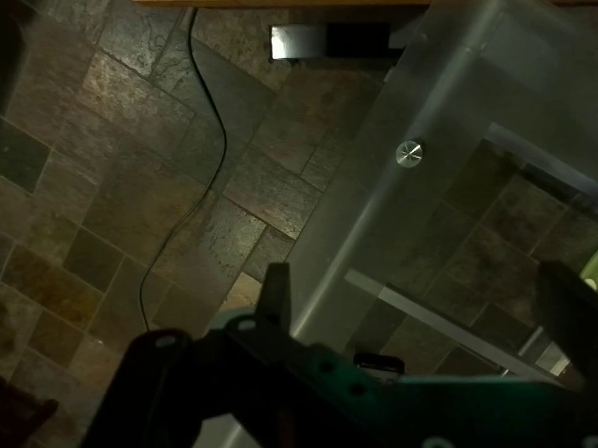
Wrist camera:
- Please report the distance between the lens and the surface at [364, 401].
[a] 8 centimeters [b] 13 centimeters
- a
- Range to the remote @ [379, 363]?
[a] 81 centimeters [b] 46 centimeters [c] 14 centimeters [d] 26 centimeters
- b
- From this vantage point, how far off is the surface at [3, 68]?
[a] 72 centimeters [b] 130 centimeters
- b
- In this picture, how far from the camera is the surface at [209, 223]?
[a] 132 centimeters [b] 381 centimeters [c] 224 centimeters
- a
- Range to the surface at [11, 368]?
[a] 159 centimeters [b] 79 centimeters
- a
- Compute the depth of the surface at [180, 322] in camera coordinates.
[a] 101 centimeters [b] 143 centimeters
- b
